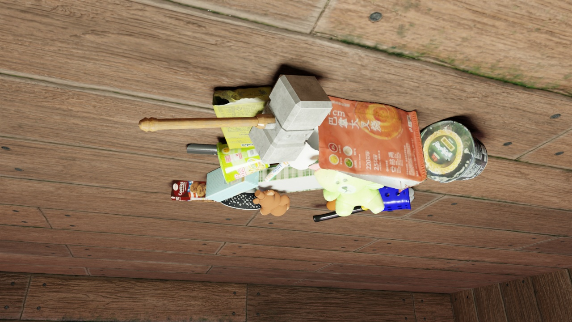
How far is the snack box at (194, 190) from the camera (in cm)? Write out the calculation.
Edge pixels: (171, 199), (212, 200)
Real span ≈ 12.2 cm
Span in the image = √((212 − 171)² + (200 − 199)²) = 41 px
Focal length ≈ 410 px
Distance = focal length × real span ÷ span in the image = 410 × 12.2 ÷ 41 = 122.0 cm
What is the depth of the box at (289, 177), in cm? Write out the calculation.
Edge pixels: (257, 187), (322, 187)
Real span ≈ 18.0 cm
Span in the image = 322 − 257 = 65 px
Distance = focal length × real span ÷ span in the image = 410 × 18.0 ÷ 65 = 113.5 cm
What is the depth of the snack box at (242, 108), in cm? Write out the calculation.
Edge pixels: (242, 88), (242, 148)
Real span ≈ 12.4 cm
Span in the image = 148 − 88 = 60 px
Distance = focal length × real span ÷ span in the image = 410 × 12.4 ÷ 60 = 84.7 cm
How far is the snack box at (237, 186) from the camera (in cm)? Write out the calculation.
Edge pixels: (206, 179), (258, 185)
Real span ≈ 14.0 cm
Span in the image = √((258 − 206)² + (185 − 179)²) = 52 px
Distance = focal length × real span ÷ span in the image = 410 × 14.0 ÷ 52 = 110.4 cm
